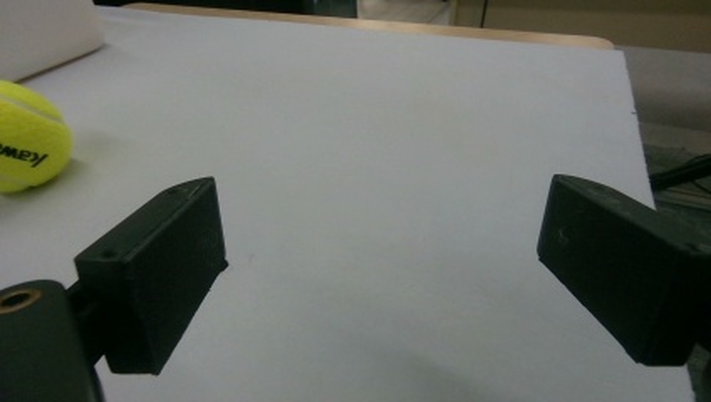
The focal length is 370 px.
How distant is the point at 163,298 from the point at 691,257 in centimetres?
9.4

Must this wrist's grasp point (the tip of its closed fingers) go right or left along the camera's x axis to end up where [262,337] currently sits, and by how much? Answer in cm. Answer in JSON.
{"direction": "left", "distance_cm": 4.6}

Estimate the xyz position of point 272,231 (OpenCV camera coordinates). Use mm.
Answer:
(-43, 16, 190)

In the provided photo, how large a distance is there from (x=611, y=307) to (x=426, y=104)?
0.756ft

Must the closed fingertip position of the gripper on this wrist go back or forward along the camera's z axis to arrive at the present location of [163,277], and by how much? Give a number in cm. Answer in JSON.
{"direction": "back", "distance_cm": 4.2}

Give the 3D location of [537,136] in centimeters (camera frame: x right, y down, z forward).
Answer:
(12.2, -4.3, 24.0)

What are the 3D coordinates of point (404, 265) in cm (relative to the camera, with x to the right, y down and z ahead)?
(2.4, 3.0, 16.9)

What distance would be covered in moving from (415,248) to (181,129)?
0.21 metres

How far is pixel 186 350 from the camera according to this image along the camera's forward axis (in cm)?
14.5

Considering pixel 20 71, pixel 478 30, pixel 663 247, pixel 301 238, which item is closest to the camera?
pixel 663 247

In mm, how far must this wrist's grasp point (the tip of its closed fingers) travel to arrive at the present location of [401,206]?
86

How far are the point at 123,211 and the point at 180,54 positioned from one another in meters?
0.27

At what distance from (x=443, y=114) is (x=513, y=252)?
134 millimetres

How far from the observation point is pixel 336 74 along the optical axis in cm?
33.5

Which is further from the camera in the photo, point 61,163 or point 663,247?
point 61,163

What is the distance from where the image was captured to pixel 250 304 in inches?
6.28

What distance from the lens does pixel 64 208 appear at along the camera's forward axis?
0.22 meters

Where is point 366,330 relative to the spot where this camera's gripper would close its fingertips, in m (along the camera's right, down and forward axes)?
(-0.004, 0.044, 0.034)

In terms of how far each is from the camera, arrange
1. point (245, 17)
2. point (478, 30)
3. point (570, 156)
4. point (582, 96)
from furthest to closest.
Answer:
point (245, 17) → point (478, 30) → point (582, 96) → point (570, 156)

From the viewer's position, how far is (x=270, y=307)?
0.16m

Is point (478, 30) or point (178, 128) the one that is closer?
point (178, 128)

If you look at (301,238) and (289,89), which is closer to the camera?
(301,238)

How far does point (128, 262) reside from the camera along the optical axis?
62mm

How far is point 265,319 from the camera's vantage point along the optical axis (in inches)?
6.04

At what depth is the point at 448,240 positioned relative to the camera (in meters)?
0.18

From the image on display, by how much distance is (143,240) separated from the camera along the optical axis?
6.6 centimetres

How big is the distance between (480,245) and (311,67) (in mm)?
256
